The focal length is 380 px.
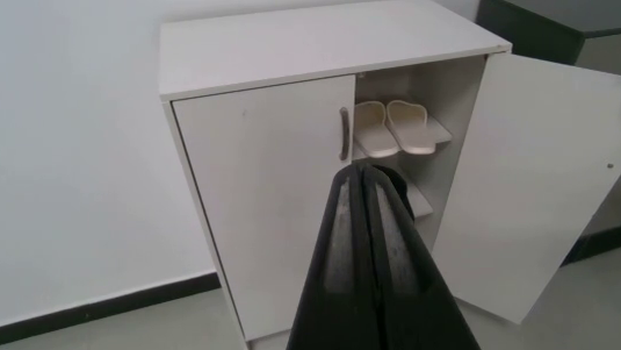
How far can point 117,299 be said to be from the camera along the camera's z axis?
1048 mm

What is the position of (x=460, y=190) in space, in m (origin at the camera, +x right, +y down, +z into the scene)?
(0.301, 0.030, 0.742)

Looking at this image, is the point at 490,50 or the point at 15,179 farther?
the point at 15,179

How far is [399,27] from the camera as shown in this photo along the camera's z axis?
61.7cm

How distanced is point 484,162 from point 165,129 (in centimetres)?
62.8

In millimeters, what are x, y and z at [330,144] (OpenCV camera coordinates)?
(31, -46, 581)

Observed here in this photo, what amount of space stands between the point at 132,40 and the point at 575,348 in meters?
1.301

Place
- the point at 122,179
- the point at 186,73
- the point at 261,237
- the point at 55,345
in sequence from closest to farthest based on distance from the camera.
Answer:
the point at 186,73
the point at 261,237
the point at 122,179
the point at 55,345

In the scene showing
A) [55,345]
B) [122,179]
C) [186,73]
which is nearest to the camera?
[186,73]

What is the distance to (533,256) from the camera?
0.736 meters

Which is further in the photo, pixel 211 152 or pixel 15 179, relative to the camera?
pixel 15 179

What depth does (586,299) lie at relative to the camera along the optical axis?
1094 mm

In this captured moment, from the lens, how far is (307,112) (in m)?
0.532

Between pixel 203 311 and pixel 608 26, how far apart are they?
3.737 feet

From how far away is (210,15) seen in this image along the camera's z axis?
685mm

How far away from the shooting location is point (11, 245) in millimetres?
861

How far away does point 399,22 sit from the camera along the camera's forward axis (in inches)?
25.11

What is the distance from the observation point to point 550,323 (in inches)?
40.81

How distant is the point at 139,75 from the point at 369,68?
441 mm

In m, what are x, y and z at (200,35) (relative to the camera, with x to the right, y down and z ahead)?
(-0.170, -0.216, 0.606)

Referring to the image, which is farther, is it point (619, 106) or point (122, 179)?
point (122, 179)

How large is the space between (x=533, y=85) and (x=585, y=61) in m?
0.145

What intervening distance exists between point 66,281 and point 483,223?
1.011 meters
